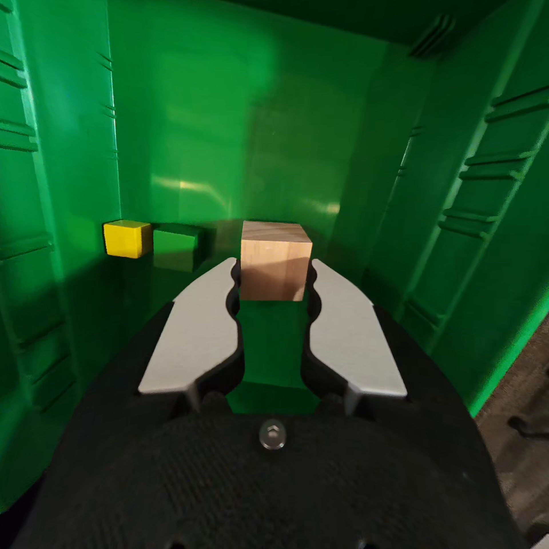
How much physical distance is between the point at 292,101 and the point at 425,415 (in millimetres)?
163

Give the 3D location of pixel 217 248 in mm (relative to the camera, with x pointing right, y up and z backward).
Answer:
(-42, 20, -170)

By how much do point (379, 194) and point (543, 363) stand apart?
165.6 centimetres

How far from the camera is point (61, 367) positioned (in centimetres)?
13.7

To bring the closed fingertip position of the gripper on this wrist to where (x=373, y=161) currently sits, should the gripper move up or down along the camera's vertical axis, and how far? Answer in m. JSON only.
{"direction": "up", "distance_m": 0.067}

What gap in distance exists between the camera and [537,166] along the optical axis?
0.268ft

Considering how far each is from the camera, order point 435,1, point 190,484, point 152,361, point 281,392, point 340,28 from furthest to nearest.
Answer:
1. point 281,392
2. point 340,28
3. point 435,1
4. point 152,361
5. point 190,484

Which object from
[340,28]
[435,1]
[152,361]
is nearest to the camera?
[152,361]

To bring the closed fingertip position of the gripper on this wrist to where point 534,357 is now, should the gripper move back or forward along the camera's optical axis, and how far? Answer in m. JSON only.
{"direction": "forward", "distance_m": 0.973}

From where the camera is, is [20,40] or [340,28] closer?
[20,40]

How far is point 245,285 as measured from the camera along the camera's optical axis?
0.434ft

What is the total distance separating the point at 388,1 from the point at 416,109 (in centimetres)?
5.6

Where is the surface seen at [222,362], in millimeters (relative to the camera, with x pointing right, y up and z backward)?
(-16, -27, -70)

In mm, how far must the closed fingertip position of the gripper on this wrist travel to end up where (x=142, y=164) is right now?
107

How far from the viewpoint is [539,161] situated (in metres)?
0.081

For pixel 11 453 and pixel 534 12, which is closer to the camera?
pixel 534 12

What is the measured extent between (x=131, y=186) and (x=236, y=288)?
11.3cm

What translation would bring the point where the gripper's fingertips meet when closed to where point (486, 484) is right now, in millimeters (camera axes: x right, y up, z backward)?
(44, -50, 99)

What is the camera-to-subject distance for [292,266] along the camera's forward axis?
0.425 feet

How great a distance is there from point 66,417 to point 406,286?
0.748ft

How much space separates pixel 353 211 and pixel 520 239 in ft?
0.299

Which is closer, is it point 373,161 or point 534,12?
point 534,12

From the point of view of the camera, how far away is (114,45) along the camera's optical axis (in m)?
0.128

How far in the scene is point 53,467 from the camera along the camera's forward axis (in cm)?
4.8

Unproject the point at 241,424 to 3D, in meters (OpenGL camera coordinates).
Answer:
(-0.007, -0.034, -0.052)

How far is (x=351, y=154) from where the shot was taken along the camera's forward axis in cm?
14.9

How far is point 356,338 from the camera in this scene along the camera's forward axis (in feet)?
0.260
